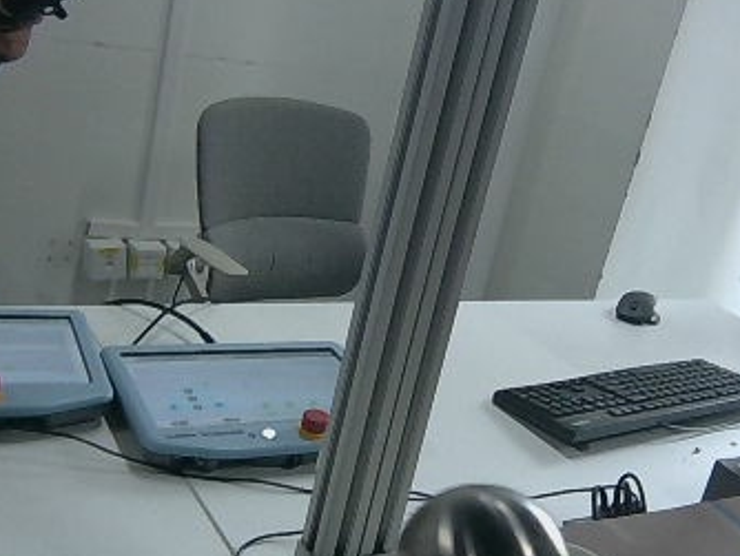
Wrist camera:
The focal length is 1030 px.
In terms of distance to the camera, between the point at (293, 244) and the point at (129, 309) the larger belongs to the point at (293, 244).
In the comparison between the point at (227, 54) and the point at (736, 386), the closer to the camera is the point at (736, 386).
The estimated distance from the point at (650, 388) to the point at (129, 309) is 0.70 m.
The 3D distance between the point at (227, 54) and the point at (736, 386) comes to 1.65 m.
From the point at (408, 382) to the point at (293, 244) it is 1.59 m.
